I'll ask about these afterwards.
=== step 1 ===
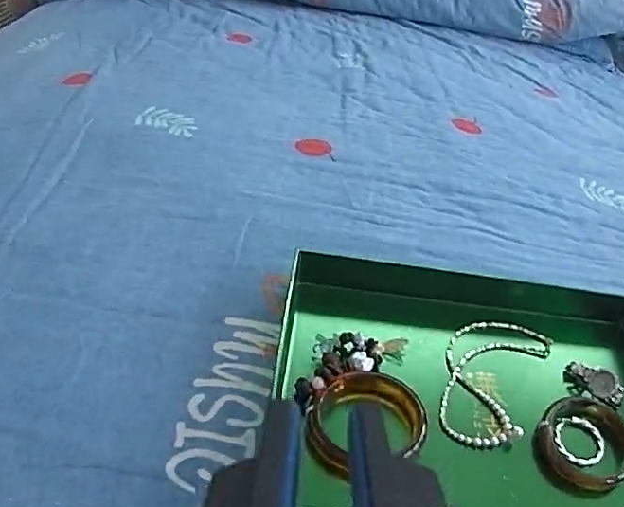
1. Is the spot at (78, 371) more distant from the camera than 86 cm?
no
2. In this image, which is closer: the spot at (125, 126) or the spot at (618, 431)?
the spot at (618, 431)
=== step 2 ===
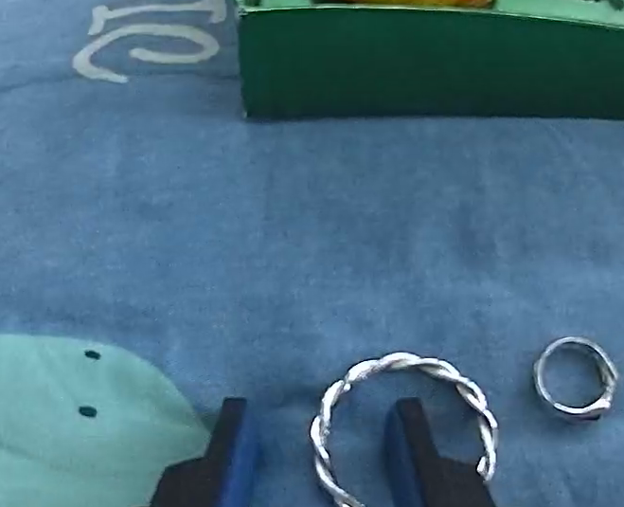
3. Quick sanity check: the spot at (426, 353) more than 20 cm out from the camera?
no
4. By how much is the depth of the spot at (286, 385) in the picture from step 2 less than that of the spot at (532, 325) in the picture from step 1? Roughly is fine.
33 cm
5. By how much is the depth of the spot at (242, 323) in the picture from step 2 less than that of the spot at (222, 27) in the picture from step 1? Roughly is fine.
89 cm
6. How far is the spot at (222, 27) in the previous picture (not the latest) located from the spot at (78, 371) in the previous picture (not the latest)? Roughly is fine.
82 cm
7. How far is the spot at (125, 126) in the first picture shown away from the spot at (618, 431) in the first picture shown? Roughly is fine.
60 cm
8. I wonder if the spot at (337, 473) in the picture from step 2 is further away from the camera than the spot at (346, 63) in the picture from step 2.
no
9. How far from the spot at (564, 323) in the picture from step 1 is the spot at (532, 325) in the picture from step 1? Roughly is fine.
3 cm
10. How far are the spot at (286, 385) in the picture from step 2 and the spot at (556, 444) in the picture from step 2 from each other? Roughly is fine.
6 cm
